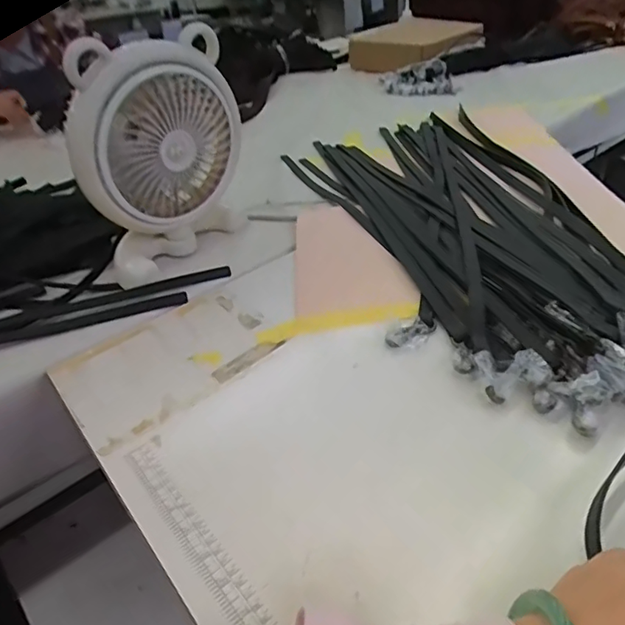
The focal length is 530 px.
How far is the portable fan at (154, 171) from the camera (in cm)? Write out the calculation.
Opposite edges: (151, 38), (151, 282)
True size ≈ 31.5 cm
Size in pixels = 282 - 38 = 244 px
Depth = focal length * true size / size in pixels = 530 * 31.5 / 244 = 68.4 cm
